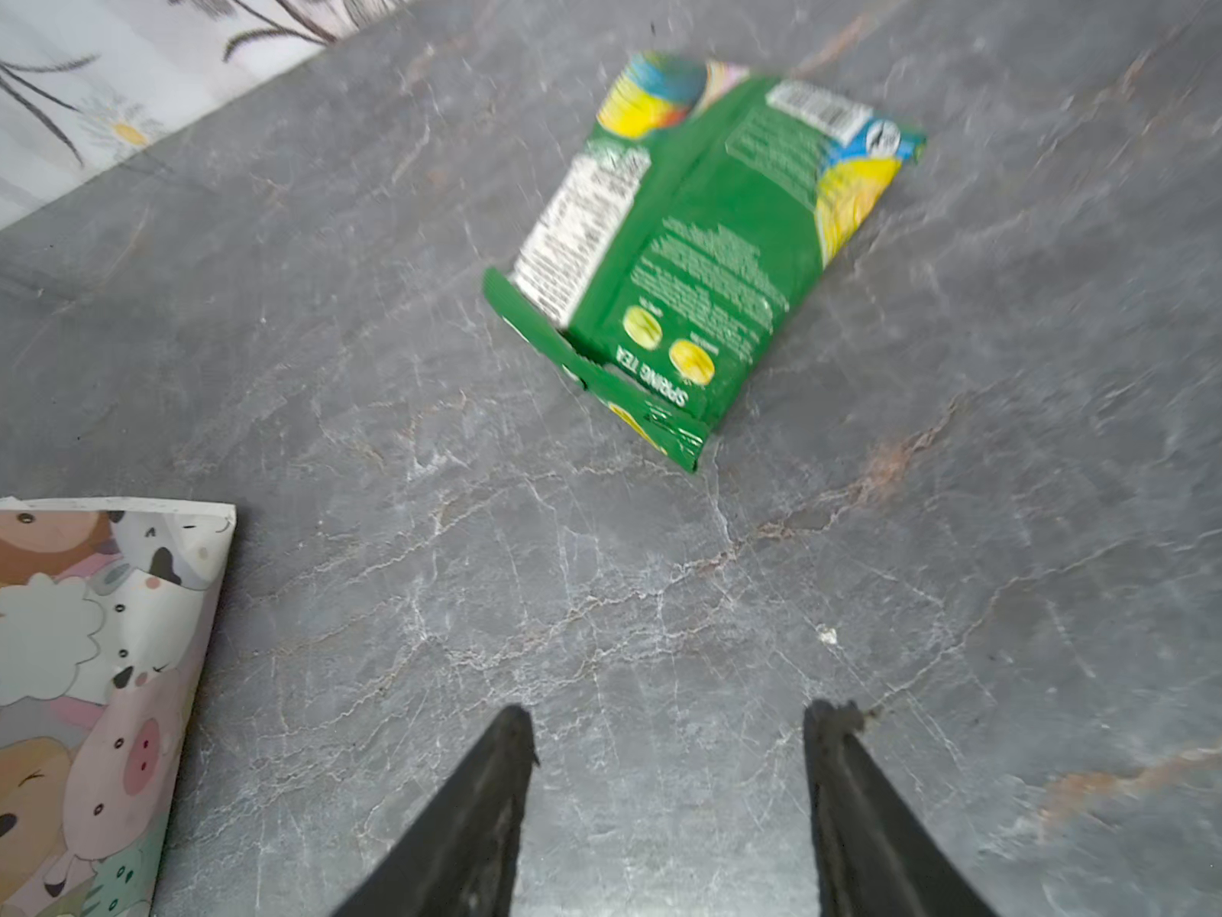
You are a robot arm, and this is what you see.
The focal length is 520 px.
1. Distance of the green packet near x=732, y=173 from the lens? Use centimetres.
19.2
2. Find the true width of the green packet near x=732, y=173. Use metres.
0.136
